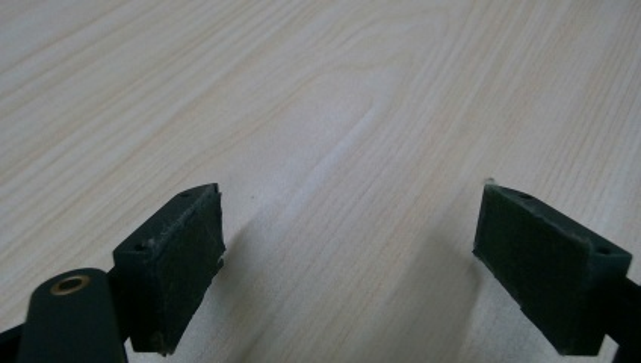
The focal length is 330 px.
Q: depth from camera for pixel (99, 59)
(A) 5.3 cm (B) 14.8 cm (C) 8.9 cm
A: (B) 14.8 cm
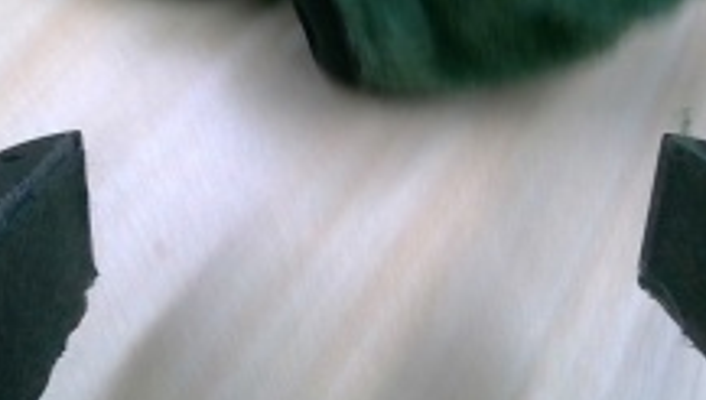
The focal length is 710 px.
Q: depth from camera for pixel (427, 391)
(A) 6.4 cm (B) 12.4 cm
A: (B) 12.4 cm
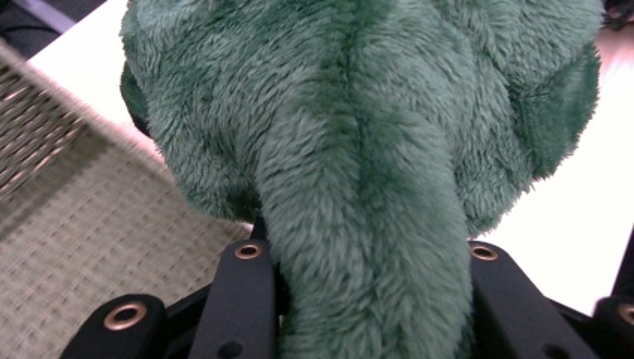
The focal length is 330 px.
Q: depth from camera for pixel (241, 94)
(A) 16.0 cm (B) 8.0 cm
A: (B) 8.0 cm
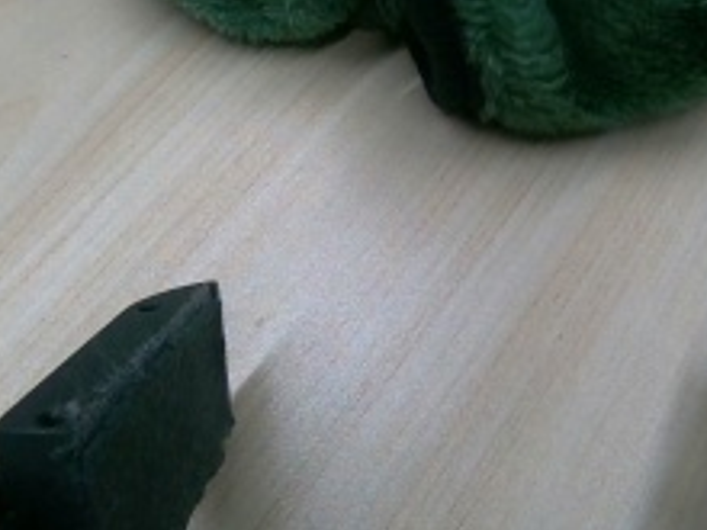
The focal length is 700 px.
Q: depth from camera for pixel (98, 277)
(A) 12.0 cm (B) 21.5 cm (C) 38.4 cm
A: (A) 12.0 cm
